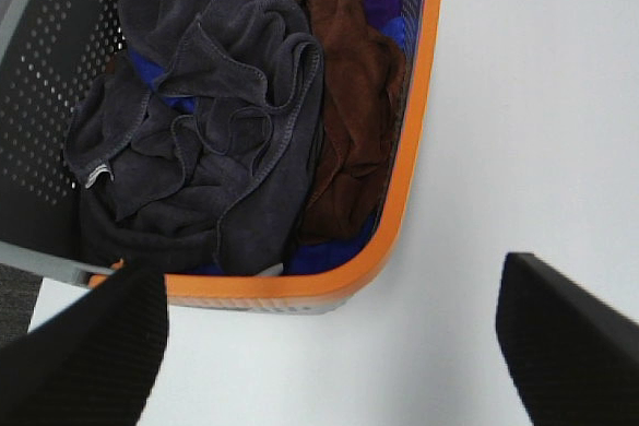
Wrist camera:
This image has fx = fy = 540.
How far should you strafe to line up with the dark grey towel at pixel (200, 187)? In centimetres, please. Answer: left: 9.2 centimetres
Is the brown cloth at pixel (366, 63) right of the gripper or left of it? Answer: right
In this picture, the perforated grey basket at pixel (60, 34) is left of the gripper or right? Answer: left
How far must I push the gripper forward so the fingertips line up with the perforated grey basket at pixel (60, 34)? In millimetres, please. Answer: 303 millimetres
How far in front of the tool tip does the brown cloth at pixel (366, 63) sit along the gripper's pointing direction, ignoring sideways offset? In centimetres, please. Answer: 31.1 centimetres
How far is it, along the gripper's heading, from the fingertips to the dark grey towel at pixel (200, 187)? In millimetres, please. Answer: 260 millimetres
